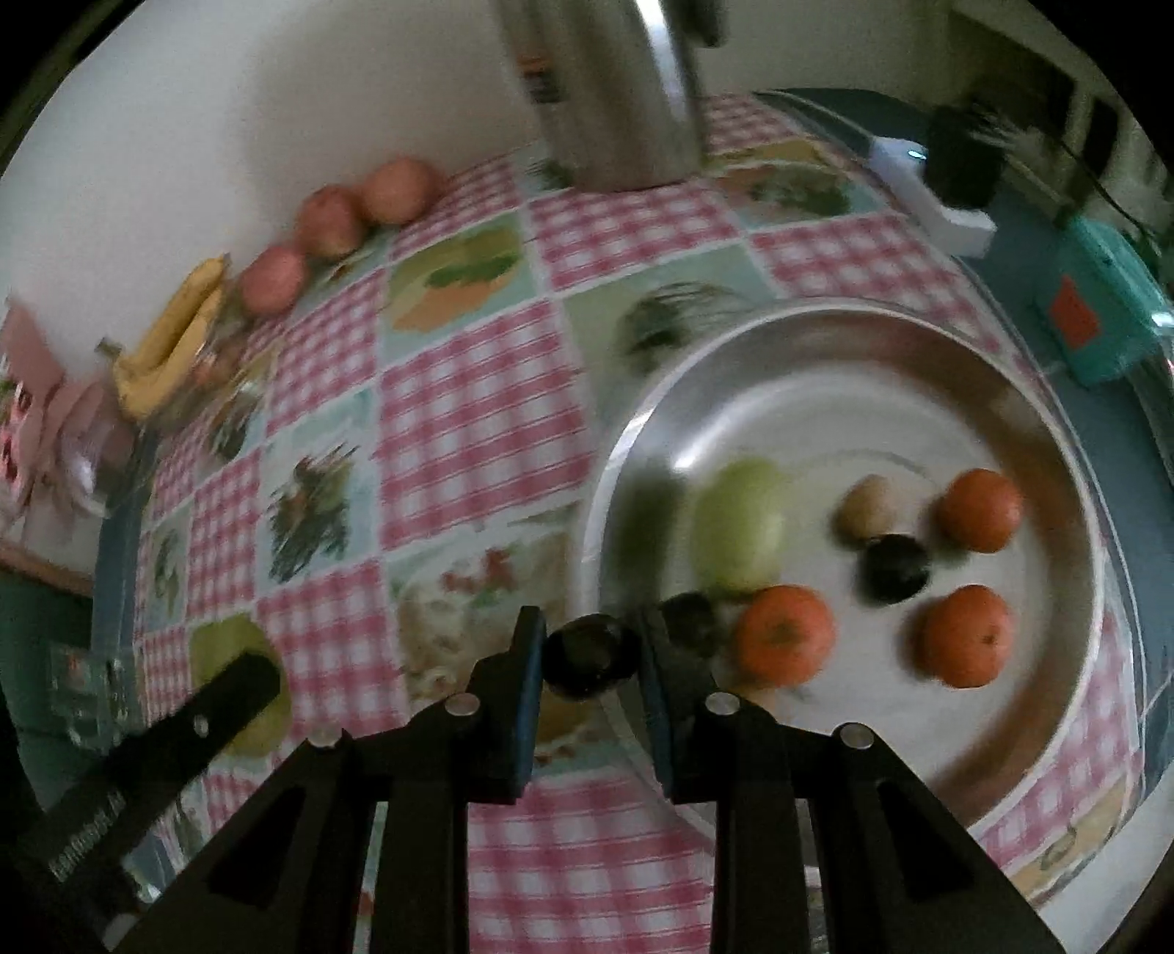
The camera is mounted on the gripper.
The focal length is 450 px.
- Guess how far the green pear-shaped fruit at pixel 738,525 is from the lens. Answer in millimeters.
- The depth is 145mm.
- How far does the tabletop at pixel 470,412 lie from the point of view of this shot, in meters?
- Somewhere near 0.234m.
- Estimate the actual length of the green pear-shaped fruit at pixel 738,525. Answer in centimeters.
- 4.8cm or so.
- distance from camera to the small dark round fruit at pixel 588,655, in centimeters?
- Depth: 10.6cm.
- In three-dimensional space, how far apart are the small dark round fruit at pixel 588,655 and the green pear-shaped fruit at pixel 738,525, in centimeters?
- Just about 7.1cm.
